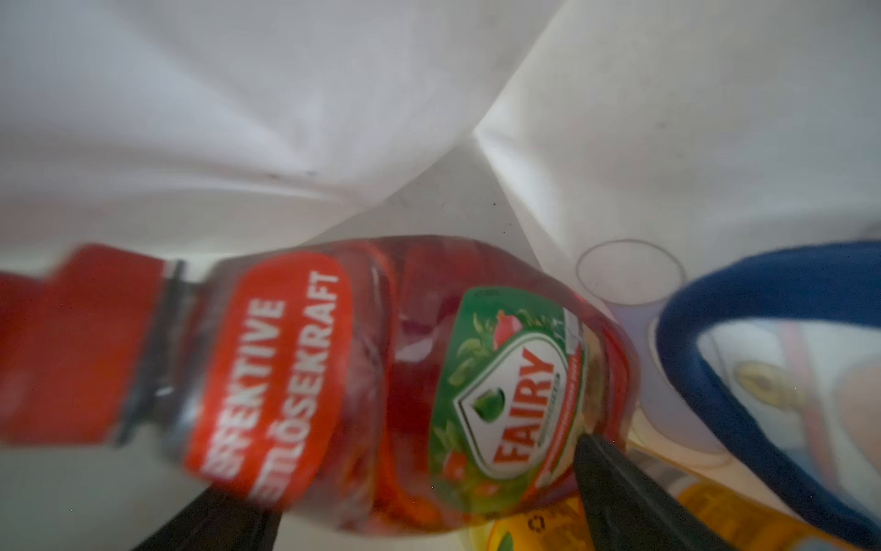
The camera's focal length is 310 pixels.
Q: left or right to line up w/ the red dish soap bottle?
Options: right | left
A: right
